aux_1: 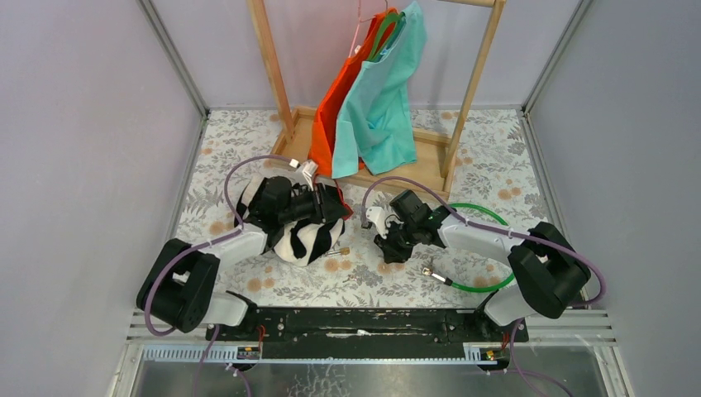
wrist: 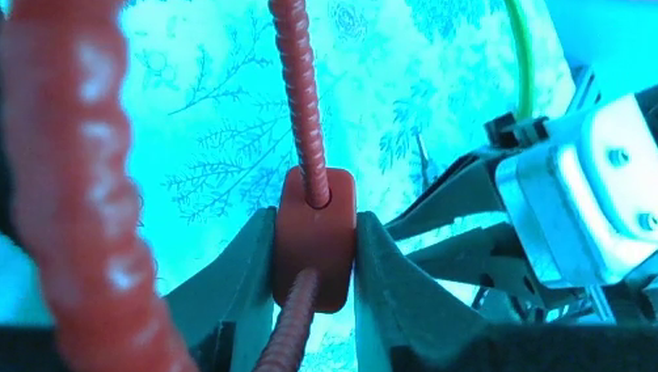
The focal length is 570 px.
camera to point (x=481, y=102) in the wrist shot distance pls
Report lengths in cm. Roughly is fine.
49 cm.
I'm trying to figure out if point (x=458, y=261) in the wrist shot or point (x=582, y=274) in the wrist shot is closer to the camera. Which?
Point (x=582, y=274) in the wrist shot.
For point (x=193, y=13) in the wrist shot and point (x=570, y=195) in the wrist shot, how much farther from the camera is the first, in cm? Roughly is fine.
12 cm.
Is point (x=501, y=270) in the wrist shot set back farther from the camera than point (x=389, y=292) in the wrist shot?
Yes.
